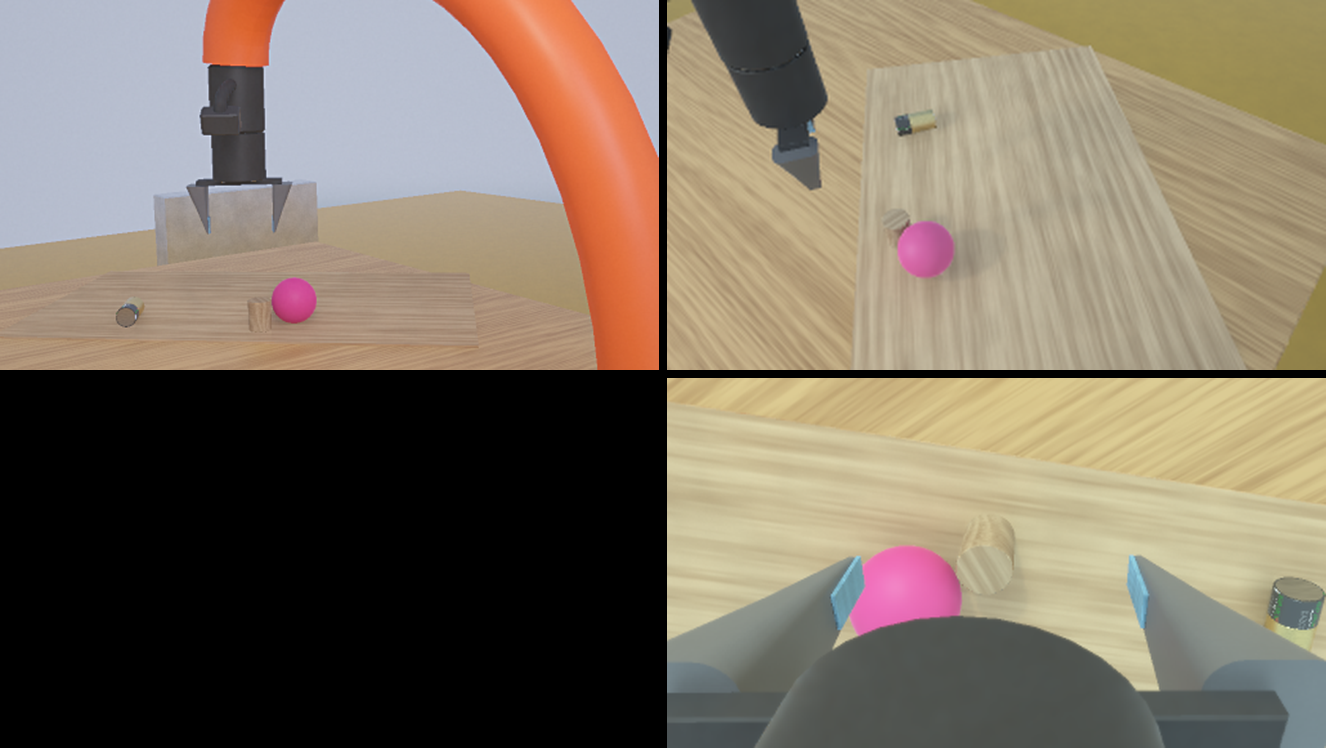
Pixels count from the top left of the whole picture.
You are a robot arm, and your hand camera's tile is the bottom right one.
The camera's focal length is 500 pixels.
In the wrist view, how should the gripper be shifted to sit in line with the battery at column 1295, row 610? Reply in plain English. Roughly 5.9 inches to the right and 3.5 inches down.
In the wrist view, how should the gripper be shifted to sit in line with the ball at column 905, row 588? Reply in plain English. Roughly 1.9 inches to the left and 2.3 inches down.
How far is the fingertip position from the cylinder at column 986, row 555? Reply in plain English. Roughly 4.1 inches.
